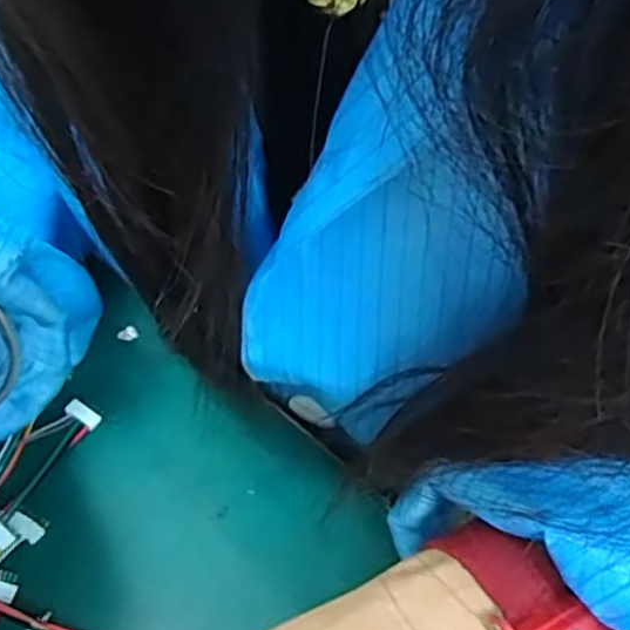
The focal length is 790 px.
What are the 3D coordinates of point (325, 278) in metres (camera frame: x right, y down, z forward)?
(0.002, -0.009, 0.206)

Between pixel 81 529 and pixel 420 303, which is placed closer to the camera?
pixel 420 303

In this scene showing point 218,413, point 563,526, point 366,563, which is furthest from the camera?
point 218,413

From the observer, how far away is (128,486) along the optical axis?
0.929 ft

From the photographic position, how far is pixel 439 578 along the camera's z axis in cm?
20.8

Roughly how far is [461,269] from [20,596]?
181 millimetres

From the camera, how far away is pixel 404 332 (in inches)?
8.28

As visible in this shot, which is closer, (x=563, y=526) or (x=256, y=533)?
(x=563, y=526)

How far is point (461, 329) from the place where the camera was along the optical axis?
207 millimetres

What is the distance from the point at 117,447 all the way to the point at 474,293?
0.16 metres

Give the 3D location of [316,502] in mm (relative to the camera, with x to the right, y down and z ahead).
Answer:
(0, 67, 277)

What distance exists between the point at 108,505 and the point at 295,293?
4.80 inches

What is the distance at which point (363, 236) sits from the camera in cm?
19.8

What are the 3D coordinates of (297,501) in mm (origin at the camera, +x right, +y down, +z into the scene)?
(-7, 67, 278)

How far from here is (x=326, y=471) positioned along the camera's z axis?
0.930 feet

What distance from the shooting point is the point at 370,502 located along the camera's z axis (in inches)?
10.72

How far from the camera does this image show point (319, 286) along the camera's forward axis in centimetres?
20.8

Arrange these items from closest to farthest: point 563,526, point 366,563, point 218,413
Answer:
point 563,526
point 366,563
point 218,413

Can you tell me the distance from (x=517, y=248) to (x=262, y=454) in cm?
13.9

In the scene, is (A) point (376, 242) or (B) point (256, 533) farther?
(B) point (256, 533)

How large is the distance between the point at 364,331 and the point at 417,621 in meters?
0.08

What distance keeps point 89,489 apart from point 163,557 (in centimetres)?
3.8

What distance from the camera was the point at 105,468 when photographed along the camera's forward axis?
11.27 inches
